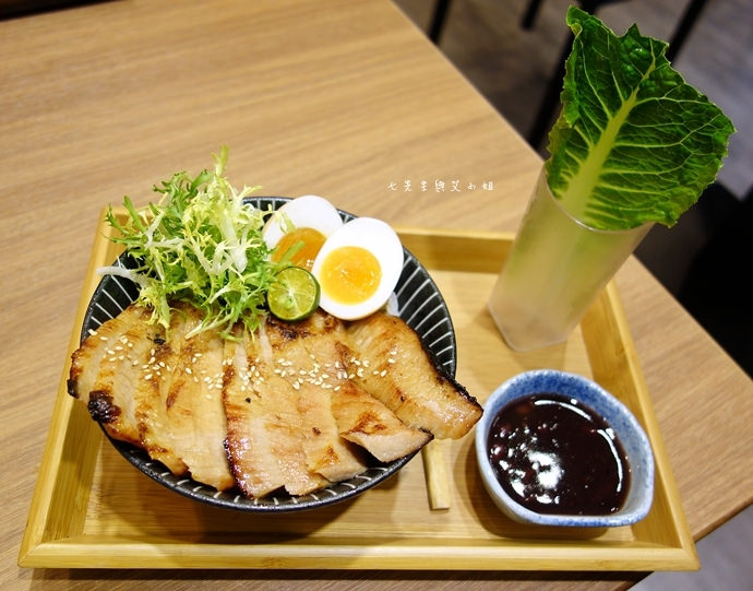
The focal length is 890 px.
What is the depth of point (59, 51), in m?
0.636
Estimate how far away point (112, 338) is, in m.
0.420
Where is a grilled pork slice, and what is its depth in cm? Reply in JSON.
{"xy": [194, 402], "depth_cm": 41.4}
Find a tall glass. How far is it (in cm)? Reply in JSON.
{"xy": [554, 272], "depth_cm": 49.1}
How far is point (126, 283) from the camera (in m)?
0.453
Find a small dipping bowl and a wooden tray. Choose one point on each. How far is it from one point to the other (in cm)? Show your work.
Small dipping bowl: at (600, 409), depth ~ 46.6 cm
Wooden tray: at (379, 517), depth ~ 44.1 cm
Offset across the image ~ 12.7 cm
Depth offset = 46.6 - 44.1 = 2.5 cm
Total distance = sqrt(offset across the image**2 + depth offset**2) = sqrt(12.7**2 + 2.5**2) = 12.9 cm
